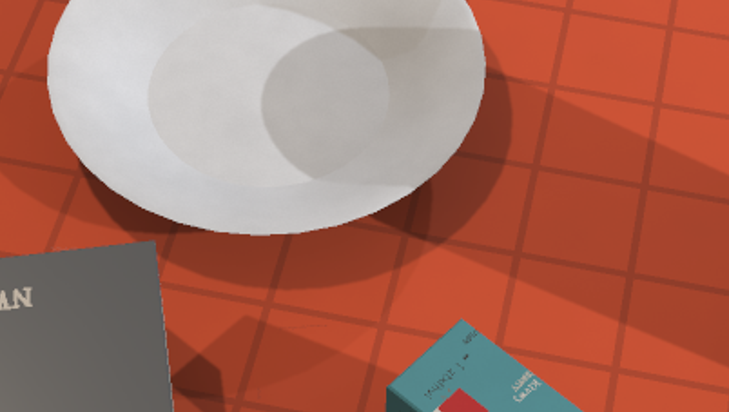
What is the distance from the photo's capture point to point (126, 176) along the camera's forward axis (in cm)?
69.8

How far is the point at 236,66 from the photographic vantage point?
2.463ft

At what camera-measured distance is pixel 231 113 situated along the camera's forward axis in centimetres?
73.6

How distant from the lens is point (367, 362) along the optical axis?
0.674m

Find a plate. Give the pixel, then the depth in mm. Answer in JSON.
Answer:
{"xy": [265, 71], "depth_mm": 749}

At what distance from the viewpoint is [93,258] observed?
25.04 inches
